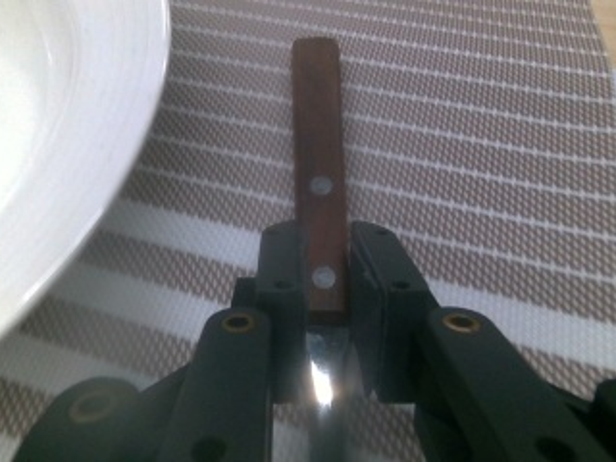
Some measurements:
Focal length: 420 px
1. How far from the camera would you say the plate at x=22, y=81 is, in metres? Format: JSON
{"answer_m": 0.138}
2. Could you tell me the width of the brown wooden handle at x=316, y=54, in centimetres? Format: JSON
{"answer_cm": 1.1}
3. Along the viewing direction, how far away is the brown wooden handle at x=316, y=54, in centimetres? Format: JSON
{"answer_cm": 12.1}
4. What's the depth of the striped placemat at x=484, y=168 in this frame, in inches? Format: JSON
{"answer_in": 4.9}
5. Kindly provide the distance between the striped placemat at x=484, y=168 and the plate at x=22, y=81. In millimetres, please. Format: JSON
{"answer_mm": 151}
